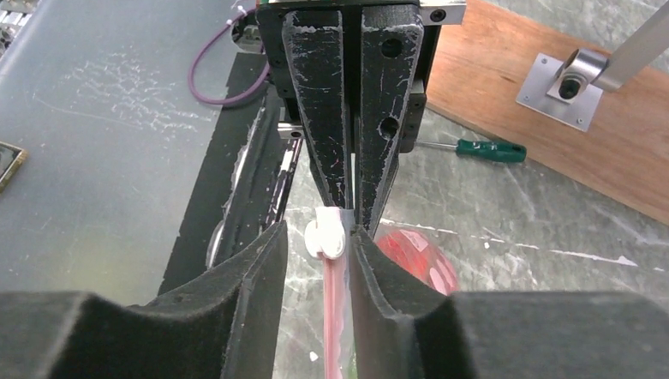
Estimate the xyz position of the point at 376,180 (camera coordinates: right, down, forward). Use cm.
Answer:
(1.8, -0.4, 16.1)

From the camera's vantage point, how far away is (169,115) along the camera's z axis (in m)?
0.533

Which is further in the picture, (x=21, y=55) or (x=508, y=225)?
(x=21, y=55)

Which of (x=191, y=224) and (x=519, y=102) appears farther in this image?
(x=519, y=102)

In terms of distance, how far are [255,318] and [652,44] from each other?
515 mm

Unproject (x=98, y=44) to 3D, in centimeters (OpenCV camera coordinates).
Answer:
(-38.1, -23.5, 58.9)

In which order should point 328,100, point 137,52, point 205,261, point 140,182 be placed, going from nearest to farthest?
1. point 328,100
2. point 205,261
3. point 140,182
4. point 137,52

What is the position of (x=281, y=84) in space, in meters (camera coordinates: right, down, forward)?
(-0.024, -0.048, 0.169)

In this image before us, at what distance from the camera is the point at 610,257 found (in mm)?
448

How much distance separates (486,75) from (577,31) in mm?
186

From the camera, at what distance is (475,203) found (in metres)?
0.477

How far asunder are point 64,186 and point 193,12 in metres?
0.336

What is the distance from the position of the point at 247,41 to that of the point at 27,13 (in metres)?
0.395

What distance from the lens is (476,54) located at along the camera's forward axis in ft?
1.810

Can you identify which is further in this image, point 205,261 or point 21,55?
point 21,55

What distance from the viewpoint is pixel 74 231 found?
0.472 m

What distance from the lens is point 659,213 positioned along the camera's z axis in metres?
0.461

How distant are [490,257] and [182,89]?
486 mm

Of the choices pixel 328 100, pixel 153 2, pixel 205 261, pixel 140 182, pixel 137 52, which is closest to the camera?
pixel 328 100

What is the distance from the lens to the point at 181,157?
0.507m

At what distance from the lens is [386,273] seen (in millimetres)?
93

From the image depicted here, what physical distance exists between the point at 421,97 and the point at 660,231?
46.8 centimetres

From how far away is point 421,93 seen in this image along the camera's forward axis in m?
0.178
